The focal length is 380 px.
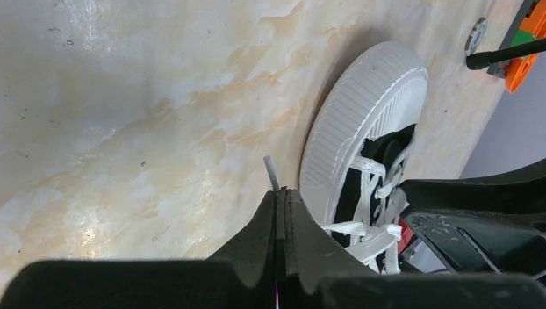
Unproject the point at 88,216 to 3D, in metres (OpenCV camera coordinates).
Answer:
(-0.072, 0.024, 0.150)

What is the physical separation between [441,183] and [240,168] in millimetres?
156

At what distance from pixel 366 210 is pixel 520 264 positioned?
0.11m

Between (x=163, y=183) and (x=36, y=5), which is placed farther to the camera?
(x=163, y=183)

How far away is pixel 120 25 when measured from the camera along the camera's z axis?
0.399 ft

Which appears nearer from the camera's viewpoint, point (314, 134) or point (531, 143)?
point (314, 134)

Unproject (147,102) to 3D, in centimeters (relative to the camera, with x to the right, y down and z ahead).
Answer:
(-4.7, -2.0, 14.3)

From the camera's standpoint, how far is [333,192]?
0.23 m

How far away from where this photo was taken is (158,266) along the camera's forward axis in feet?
0.11

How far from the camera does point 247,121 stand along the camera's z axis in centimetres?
19.1

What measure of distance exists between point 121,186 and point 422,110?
0.32 meters

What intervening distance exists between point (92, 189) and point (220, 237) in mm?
96

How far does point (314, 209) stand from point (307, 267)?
175 mm

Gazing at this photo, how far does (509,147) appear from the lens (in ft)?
2.36

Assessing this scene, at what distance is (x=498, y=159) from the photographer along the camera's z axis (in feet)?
2.42

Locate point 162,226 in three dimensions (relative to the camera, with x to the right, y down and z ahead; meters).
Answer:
(-0.053, 0.035, 0.184)

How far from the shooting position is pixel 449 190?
0.27m

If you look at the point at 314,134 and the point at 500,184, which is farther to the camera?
the point at 500,184

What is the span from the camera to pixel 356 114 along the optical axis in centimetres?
21.1

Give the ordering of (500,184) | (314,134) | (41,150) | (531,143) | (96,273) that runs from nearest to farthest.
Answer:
(96,273)
(41,150)
(314,134)
(500,184)
(531,143)

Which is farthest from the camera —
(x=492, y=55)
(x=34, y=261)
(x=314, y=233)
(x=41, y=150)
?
(x=492, y=55)

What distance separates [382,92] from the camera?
20.6 cm

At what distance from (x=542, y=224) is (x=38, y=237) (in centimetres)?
26.7
